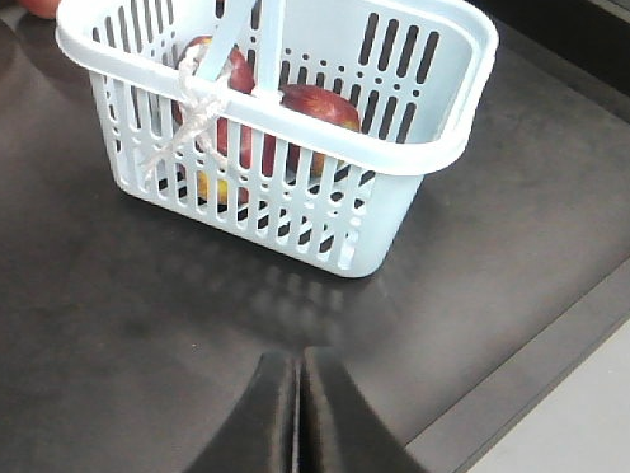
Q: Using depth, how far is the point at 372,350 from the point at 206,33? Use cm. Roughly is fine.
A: About 30 centimetres
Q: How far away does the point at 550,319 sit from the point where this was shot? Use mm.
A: About 470 millimetres
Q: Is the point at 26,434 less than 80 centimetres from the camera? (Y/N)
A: Y
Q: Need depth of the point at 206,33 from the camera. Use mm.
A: About 537 millimetres
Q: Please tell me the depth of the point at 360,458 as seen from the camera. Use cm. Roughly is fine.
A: About 8 centimetres
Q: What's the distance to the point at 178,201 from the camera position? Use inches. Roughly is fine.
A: About 18 inches
